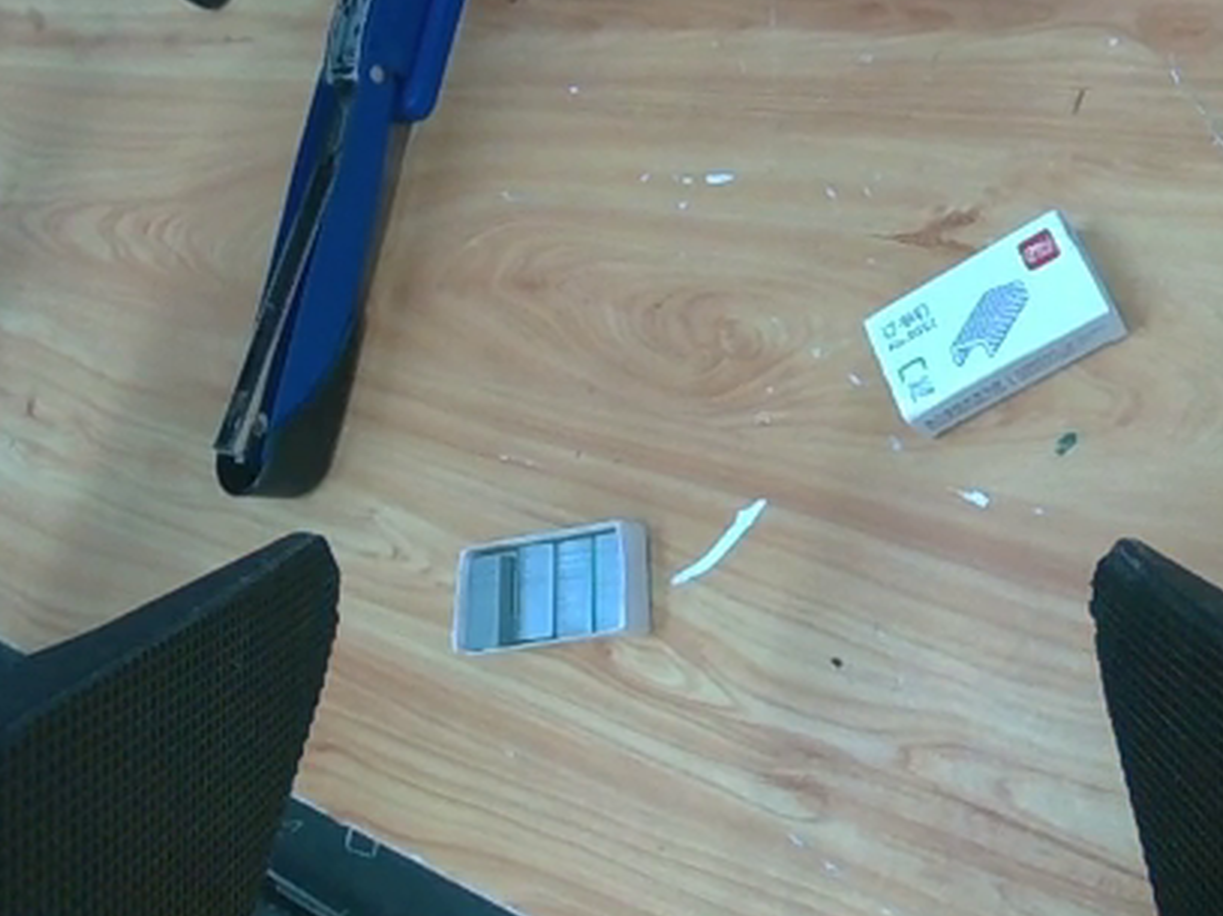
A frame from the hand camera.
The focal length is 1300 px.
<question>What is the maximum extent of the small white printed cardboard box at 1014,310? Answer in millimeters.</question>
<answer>54 mm</answer>
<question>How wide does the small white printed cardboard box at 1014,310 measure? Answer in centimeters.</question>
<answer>3.3 cm</answer>
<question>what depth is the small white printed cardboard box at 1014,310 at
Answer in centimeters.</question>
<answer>30.0 cm</answer>
